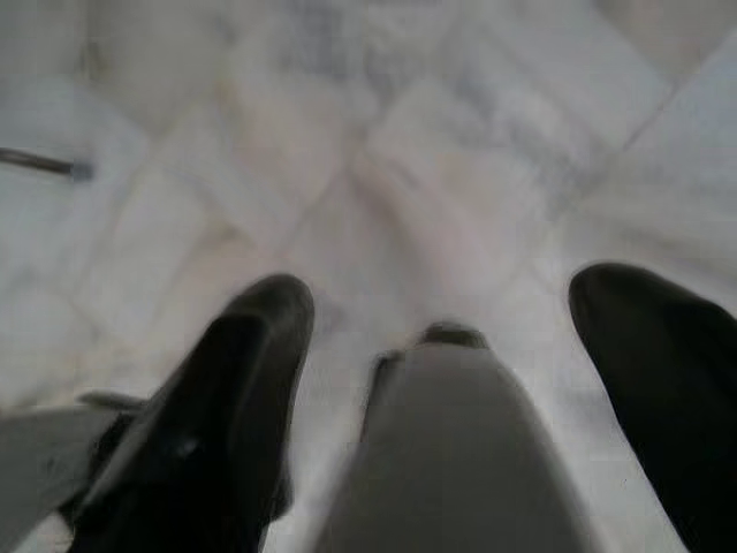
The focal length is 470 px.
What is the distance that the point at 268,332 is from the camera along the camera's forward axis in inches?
2.80

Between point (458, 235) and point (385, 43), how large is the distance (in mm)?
289

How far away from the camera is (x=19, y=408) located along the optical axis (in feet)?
2.53

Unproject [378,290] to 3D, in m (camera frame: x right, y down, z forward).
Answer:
(0.013, 0.027, 0.622)

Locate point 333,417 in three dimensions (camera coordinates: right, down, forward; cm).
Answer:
(-4.6, 19.6, 62.1)

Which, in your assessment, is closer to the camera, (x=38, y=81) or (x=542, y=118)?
(x=542, y=118)

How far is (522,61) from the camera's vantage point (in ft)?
2.00

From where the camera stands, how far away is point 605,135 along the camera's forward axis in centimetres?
58.7

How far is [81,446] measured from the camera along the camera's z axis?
310 millimetres

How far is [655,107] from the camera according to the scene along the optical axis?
1.896ft

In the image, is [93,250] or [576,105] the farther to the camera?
[93,250]

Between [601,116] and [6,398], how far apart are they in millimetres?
1010

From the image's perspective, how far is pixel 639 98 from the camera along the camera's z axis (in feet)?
1.91

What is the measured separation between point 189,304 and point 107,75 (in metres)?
0.47

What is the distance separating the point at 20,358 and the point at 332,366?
0.56 metres

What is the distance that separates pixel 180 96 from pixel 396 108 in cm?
38.2

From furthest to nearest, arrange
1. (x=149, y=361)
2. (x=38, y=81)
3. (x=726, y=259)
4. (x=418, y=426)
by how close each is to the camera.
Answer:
(x=38, y=81) > (x=149, y=361) > (x=726, y=259) > (x=418, y=426)

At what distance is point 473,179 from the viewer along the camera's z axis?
612 millimetres

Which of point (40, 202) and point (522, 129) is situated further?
point (40, 202)

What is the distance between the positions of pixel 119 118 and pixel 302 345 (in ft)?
2.84

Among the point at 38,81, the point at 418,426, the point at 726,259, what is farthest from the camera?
the point at 38,81

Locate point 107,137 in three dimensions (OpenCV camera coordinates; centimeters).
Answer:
(-44.9, -23.0, 80.0)

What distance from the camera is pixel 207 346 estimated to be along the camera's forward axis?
0.219 ft
